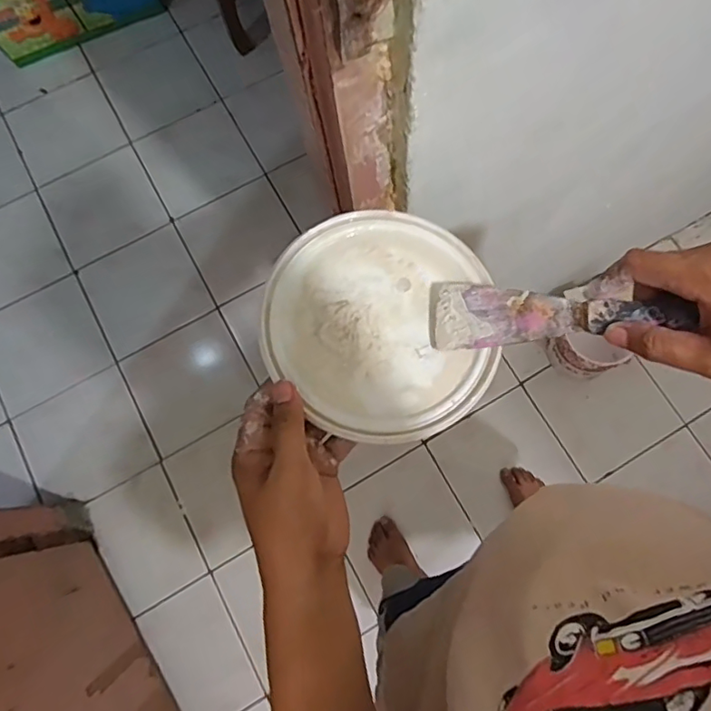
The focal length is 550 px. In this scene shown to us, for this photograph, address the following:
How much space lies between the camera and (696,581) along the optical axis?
316 millimetres

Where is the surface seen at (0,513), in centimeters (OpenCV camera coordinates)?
(-73.2, 32.4, 120.8)

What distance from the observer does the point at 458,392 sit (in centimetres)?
40.0

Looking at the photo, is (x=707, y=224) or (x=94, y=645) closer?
(x=94, y=645)

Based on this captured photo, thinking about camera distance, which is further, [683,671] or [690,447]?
[690,447]

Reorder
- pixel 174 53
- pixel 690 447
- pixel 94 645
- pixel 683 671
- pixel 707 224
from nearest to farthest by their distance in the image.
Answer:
pixel 683 671
pixel 94 645
pixel 690 447
pixel 707 224
pixel 174 53

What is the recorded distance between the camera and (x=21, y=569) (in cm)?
109.9

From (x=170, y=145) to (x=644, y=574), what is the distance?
1.771 meters

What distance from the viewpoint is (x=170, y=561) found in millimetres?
1526

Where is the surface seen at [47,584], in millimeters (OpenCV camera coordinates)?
(-602, 447, 1147)

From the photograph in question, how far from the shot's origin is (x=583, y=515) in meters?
0.423

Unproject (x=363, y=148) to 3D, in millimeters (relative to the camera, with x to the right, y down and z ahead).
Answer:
(7, -168, 435)

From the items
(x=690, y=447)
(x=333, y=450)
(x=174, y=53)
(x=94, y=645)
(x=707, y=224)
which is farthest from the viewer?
(x=174, y=53)

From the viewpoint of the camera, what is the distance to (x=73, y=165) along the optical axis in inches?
68.26

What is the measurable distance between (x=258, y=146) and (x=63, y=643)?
135.6 cm

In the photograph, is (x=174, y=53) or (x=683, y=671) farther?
(x=174, y=53)

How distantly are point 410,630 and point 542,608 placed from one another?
0.809 ft

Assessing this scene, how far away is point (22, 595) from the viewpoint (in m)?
1.066

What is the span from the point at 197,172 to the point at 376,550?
121.7cm

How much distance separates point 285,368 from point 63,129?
70.67 inches

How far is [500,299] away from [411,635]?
0.342m

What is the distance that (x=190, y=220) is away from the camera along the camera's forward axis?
1.641 metres

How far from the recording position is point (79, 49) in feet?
6.129
